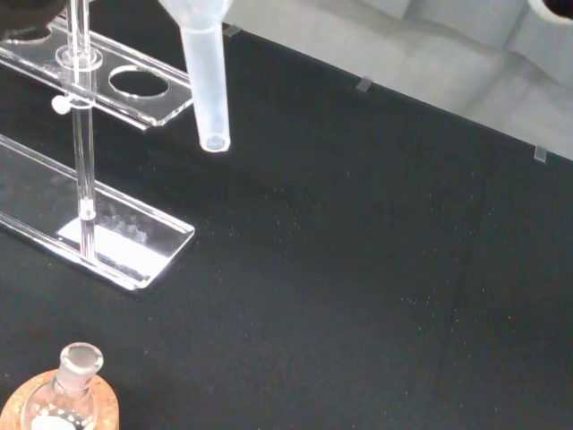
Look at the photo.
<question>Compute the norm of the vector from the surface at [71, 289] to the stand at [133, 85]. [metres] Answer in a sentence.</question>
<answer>Measured point to point, the surface at [71, 289] and the stand at [133, 85] are 0.199 m apart.</answer>
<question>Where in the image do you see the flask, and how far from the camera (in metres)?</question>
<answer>[62, 402], 0.378 m</answer>
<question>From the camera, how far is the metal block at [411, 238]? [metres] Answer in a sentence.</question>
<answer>This photo doesn't show any metal block.</answer>
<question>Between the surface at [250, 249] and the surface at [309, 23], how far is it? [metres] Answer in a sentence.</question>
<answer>Going straight from the surface at [309, 23] to the surface at [250, 249] covers 0.779 m.</answer>
